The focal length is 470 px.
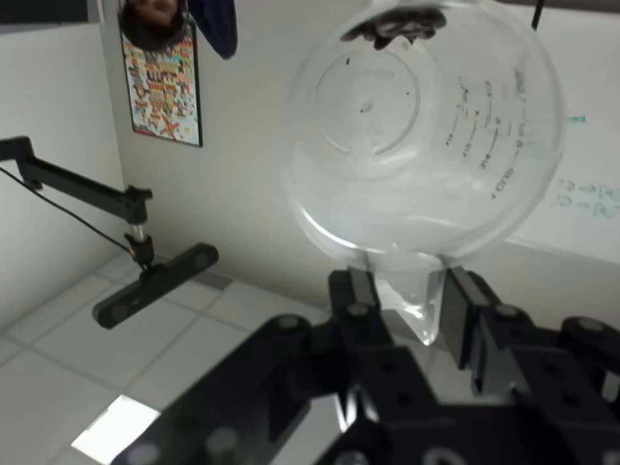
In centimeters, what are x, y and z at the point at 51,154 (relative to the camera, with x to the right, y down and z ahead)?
(-120.7, -36.4, 222.2)

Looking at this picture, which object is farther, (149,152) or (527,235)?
(149,152)

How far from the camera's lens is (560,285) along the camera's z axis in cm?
194.3

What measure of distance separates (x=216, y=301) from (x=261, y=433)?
8.580 ft

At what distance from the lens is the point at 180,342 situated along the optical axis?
2386mm

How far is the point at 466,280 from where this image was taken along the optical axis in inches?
5.79

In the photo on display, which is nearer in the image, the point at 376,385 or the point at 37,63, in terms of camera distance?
the point at 376,385

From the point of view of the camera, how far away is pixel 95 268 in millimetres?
2837

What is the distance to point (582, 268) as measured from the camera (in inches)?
73.49

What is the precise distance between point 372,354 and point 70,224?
2.775 m

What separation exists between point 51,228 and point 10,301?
40.2cm

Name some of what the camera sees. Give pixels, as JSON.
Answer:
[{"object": "jar", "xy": [424, 187]}]

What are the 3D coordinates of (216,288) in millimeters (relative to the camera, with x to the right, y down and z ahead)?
(-540, 324, 2746)

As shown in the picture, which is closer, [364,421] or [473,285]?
[364,421]

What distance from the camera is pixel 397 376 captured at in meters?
0.094

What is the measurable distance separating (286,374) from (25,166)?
2.207 ft

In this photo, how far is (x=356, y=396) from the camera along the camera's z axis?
0.343 feet

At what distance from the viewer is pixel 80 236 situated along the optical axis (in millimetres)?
2653
